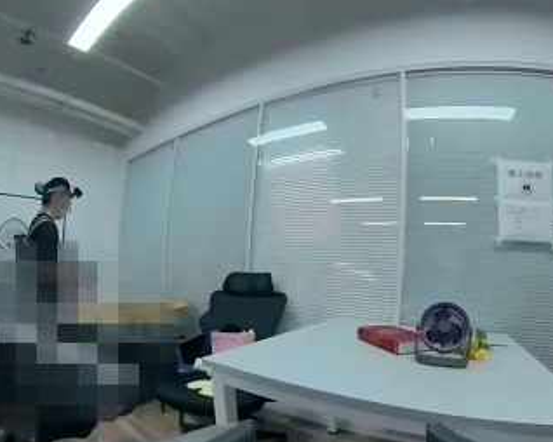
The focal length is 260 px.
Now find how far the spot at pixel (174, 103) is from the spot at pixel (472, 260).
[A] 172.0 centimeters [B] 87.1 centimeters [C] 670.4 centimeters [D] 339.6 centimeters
[D] 339.6 centimeters
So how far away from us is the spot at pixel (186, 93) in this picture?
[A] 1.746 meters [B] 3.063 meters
[B] 3.063 meters
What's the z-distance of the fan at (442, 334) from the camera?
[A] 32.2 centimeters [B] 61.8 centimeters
[B] 61.8 centimeters
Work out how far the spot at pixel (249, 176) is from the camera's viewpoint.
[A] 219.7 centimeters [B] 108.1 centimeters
[A] 219.7 centimeters
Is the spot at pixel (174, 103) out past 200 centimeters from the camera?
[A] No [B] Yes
[B] Yes
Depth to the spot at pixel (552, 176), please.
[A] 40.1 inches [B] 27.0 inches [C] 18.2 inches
[A] 40.1 inches
